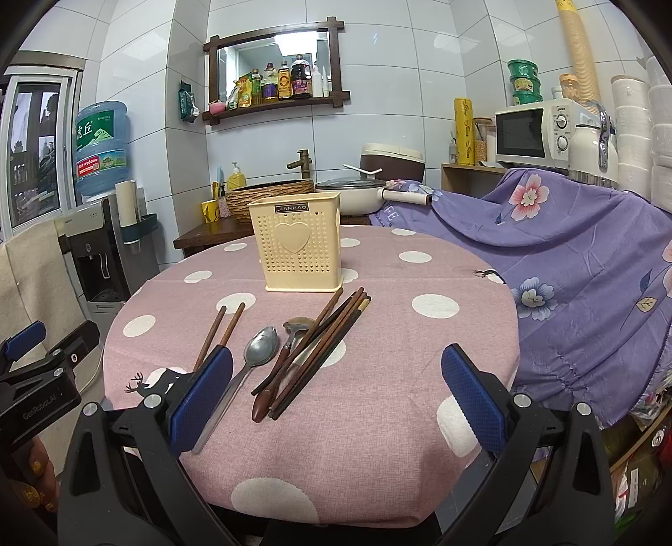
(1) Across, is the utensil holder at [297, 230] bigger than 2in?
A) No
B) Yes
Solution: B)
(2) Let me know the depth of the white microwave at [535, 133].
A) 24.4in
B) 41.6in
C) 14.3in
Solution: A)
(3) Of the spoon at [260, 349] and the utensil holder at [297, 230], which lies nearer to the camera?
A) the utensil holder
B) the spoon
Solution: B)
